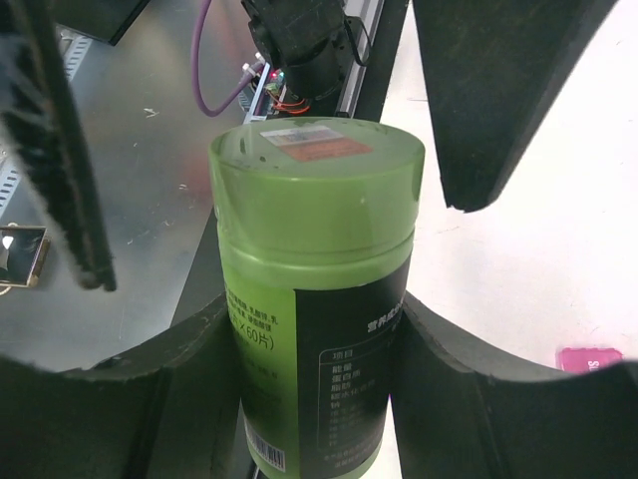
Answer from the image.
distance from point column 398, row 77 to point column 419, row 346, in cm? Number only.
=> 40.7
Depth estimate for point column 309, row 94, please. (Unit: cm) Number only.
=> 43.4
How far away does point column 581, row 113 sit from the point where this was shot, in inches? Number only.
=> 14.3
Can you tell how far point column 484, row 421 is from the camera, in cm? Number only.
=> 5.9
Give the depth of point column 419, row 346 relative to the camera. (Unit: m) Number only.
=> 0.096
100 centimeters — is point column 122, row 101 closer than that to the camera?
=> Yes
